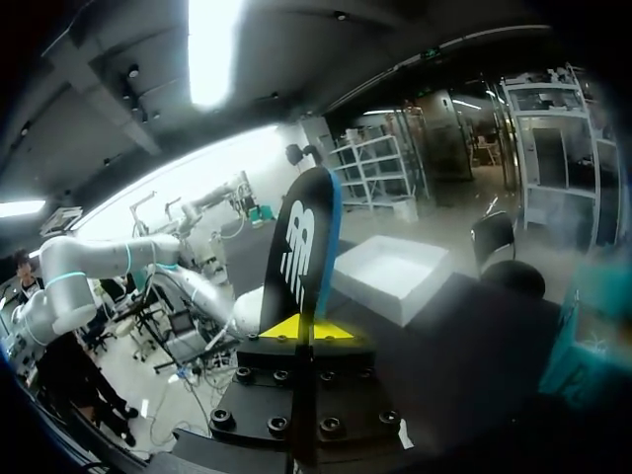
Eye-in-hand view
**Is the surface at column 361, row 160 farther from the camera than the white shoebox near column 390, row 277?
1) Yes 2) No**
1

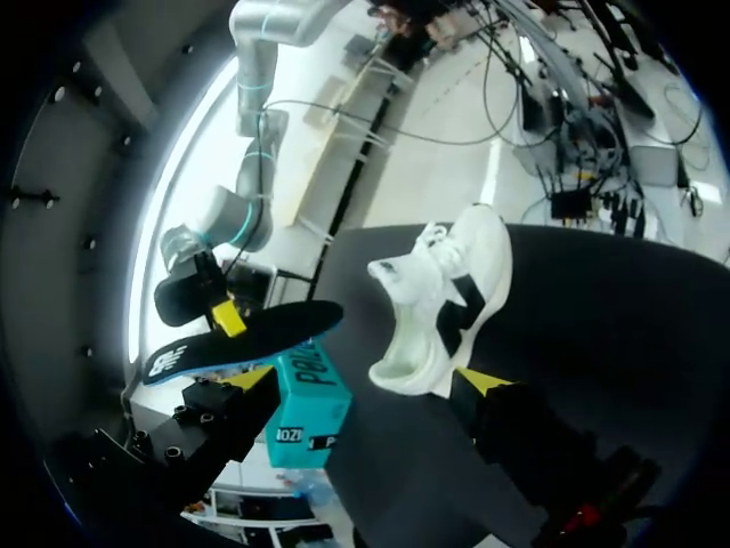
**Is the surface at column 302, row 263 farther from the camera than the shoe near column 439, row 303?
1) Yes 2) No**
1

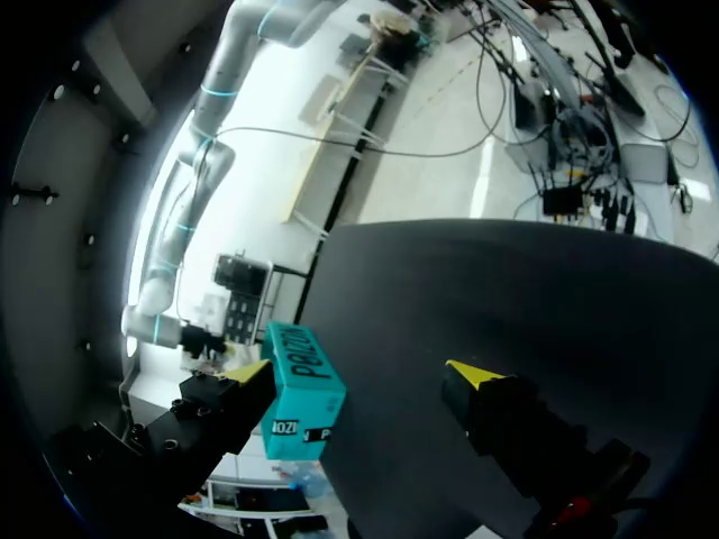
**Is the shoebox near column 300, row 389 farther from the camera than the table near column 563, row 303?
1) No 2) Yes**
2

